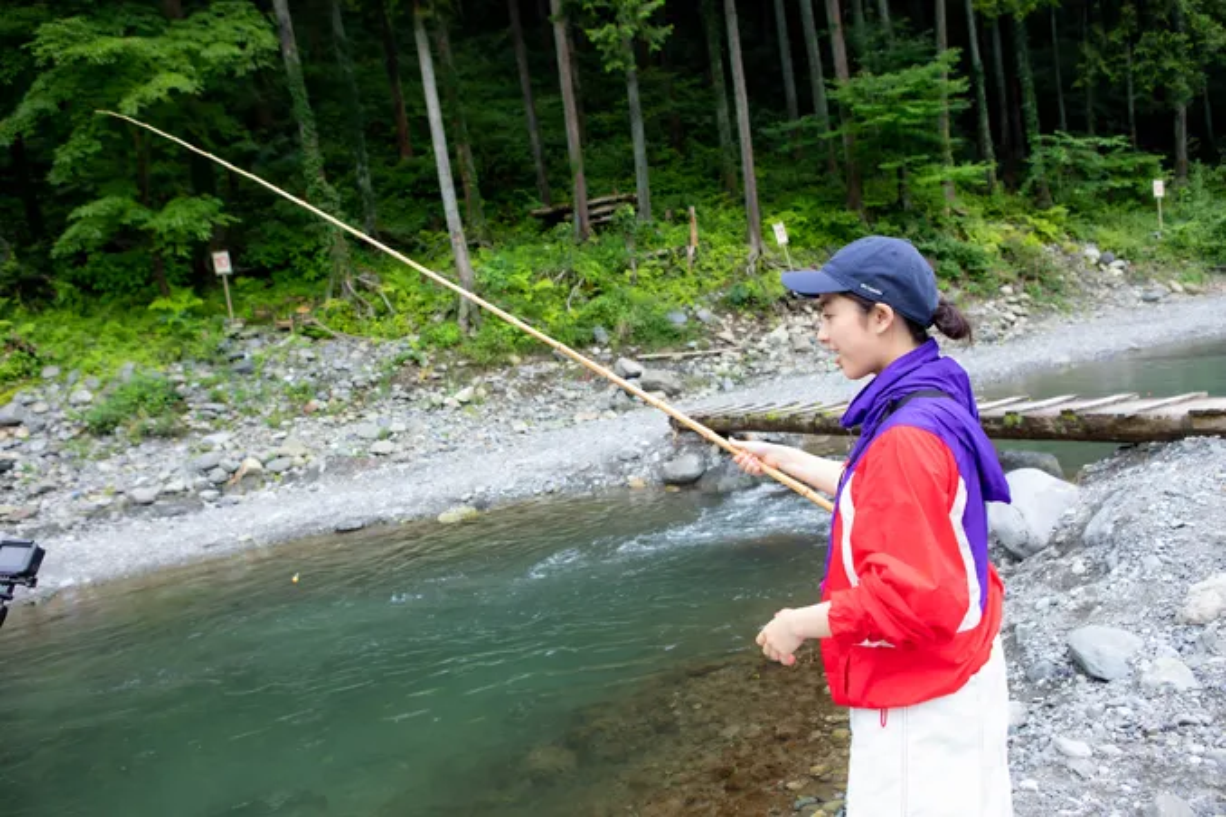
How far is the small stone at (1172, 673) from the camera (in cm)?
394.1
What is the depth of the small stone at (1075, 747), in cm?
365.8
